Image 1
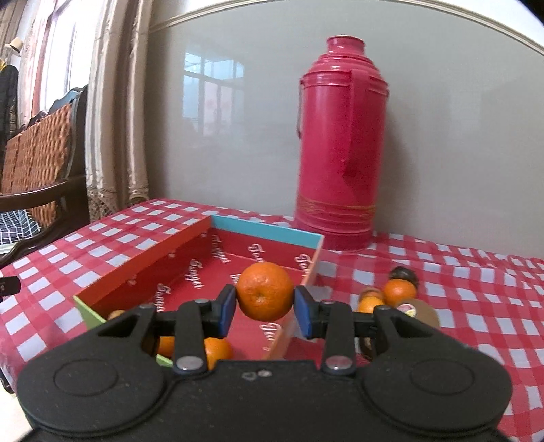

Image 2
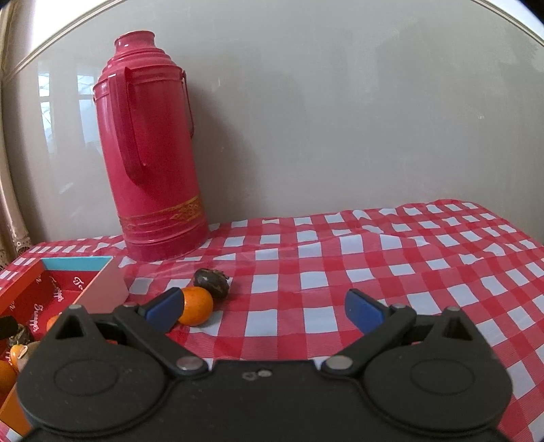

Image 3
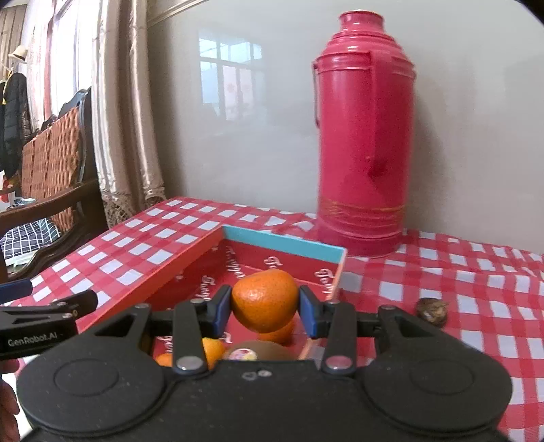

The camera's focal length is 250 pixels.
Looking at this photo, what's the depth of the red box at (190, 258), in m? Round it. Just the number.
0.29
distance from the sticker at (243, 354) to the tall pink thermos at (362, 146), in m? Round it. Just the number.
0.27
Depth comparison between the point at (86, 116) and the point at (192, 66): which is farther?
point at (86, 116)
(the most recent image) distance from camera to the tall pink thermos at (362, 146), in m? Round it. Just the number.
0.29
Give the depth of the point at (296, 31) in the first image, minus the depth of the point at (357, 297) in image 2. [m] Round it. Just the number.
0.32
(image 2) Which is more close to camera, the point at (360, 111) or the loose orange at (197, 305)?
loose orange at (197, 305)
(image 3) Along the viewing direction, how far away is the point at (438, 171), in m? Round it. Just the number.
0.38
